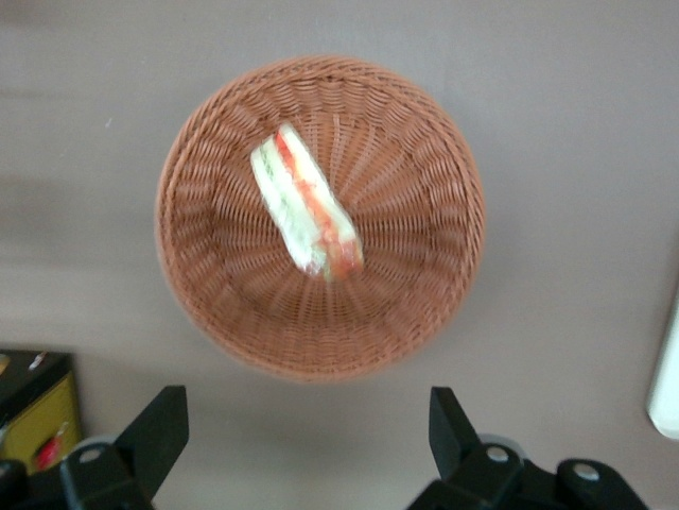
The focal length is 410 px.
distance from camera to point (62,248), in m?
Looks like 0.430 metres.
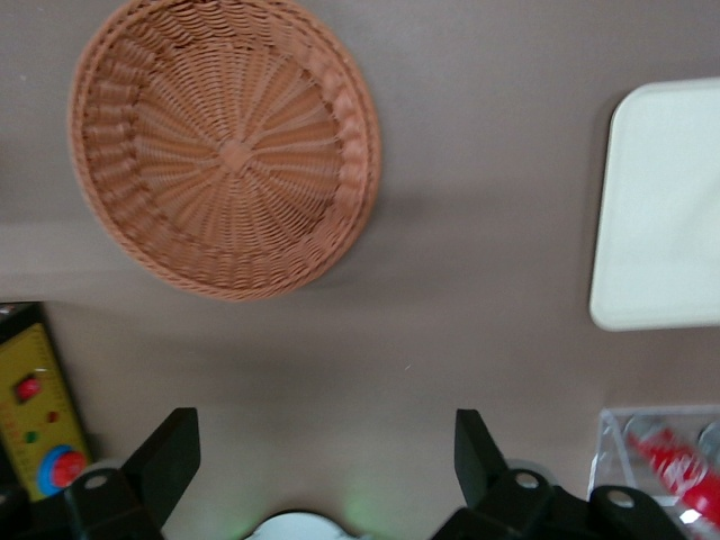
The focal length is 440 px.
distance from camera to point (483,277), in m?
Looks like 0.510 metres.
